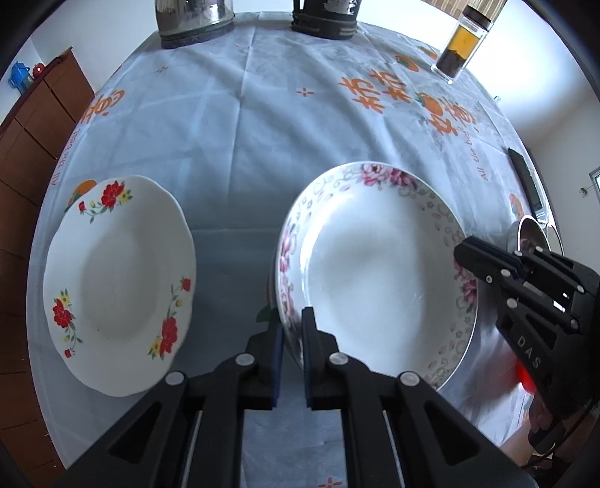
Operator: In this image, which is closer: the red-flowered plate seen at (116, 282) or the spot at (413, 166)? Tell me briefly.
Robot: The red-flowered plate seen at (116, 282), by the look of it.
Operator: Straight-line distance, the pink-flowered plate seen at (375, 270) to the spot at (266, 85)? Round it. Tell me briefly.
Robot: ~25 centimetres
